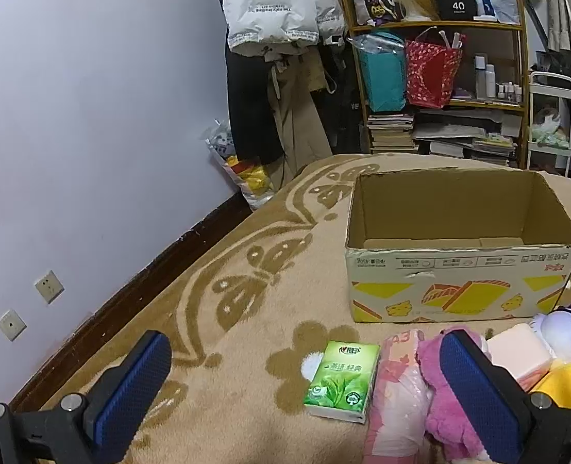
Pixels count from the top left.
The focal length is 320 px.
Query: Farther one, the surface at (x=123, y=319) or the green tissue pack located at (x=344, y=381)?
Result: surface at (x=123, y=319)
Query: If you stretched a string from the white cart located at (x=550, y=121) straight to the wall located at (x=53, y=111), how long would it be in inches?
Result: 70.5
Query: For the log: distance between the open cardboard box located at (x=460, y=286) and the shelf located at (x=475, y=25) in inches?
Result: 42.9
Query: i need the depth for the shelf located at (x=475, y=25)
Measure in inches.
Result: 31.8
Query: Could you work out the distance between the pink plastic packet located at (x=396, y=415) and the lilac plush located at (x=566, y=332) in inches?
Result: 7.3
Query: Camera-to-lilac plush located at (x=566, y=332) range in inches?
Result: 7.9
Query: Is the camera closer to the open cardboard box located at (x=460, y=286) than to the pink plush located at (x=447, y=412)? Return a boolean.
Result: false
Query: how far away is the pink swirl-roll cushion located at (x=519, y=355) from the camera in this shot
Measure in inches.
Result: 7.9
